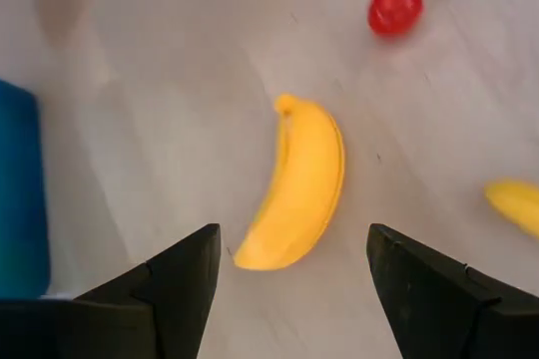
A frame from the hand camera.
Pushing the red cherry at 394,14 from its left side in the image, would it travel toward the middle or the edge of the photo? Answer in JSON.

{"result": "the edge"}

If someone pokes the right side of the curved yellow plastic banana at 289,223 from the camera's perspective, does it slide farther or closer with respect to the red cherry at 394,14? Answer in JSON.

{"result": "farther"}

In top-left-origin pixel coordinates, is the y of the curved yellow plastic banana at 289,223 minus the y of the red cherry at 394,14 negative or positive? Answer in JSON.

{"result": "positive"}

